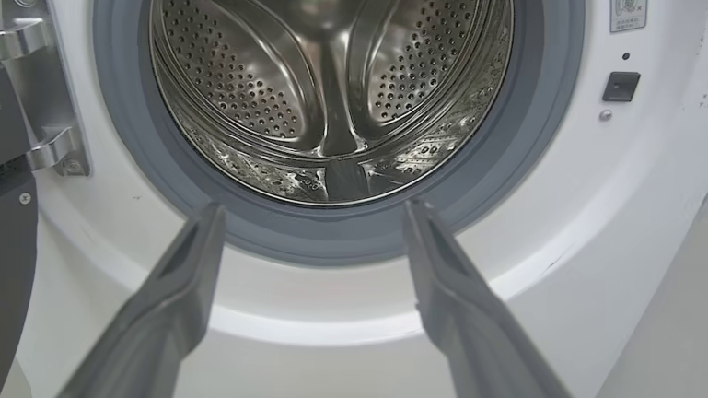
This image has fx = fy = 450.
The drum at (326, 43) appears at a camera distance of 682 mm.
From the lens, the point at (310, 99) is about 727 mm away.
Given the point at (294, 383) and the point at (79, 59), the farther one from the lens is the point at (294, 383).
The z-distance from the camera to the point at (577, 211) is 399 mm.
